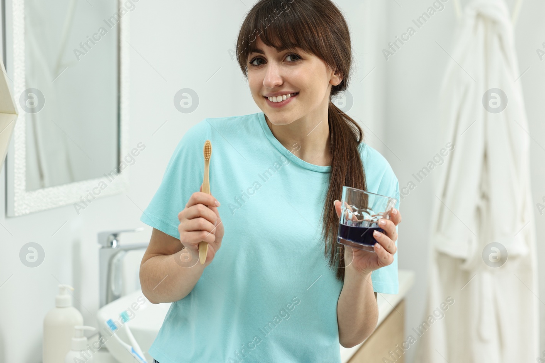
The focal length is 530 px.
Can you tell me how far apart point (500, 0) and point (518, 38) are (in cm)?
30

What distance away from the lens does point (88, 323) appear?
4.45ft

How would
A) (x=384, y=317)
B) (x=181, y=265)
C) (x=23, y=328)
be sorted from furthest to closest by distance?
(x=384, y=317) > (x=23, y=328) > (x=181, y=265)

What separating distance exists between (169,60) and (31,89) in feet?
1.86

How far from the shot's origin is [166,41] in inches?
62.7

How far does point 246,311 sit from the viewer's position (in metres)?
0.89

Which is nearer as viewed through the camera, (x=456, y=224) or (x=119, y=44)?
(x=119, y=44)

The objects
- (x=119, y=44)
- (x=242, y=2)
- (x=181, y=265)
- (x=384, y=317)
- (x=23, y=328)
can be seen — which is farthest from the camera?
(x=242, y=2)

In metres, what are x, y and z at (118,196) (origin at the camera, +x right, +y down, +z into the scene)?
(-0.42, 0.04, 1.45)

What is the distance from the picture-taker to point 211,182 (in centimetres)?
92

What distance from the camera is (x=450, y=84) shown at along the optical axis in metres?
1.92

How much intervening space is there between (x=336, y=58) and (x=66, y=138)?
68 centimetres

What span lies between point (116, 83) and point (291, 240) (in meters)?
0.75

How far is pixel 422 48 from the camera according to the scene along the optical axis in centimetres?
216

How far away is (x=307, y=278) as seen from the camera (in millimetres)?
914

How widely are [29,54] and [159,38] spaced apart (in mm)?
518

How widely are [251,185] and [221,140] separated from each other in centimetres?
10

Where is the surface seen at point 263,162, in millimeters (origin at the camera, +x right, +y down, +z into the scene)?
(-16, -33, 935)

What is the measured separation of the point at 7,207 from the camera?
1061mm

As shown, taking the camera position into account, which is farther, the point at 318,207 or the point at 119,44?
the point at 119,44

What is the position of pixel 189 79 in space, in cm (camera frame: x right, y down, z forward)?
(-27, -33, 174)

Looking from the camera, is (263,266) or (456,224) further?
(456,224)

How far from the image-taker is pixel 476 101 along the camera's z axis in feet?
5.96
